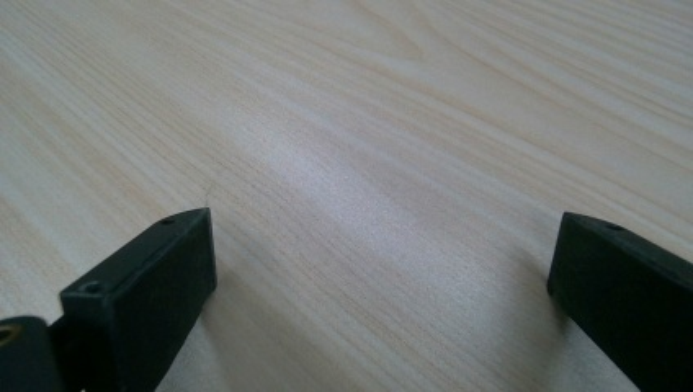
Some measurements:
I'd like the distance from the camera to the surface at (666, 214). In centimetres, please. Measured from the camera, the surface at (666, 214) is 10.7 centimeters away.
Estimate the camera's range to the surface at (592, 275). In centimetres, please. Judging by eye, the surface at (592, 275) is 7.3 centimeters from the camera.
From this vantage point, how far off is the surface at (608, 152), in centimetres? The distance between the camera and the surface at (608, 152) comes out to 11.7 centimeters.
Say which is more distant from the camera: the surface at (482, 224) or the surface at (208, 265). Of the surface at (482, 224) and the surface at (208, 265), the more remote from the camera is the surface at (482, 224).
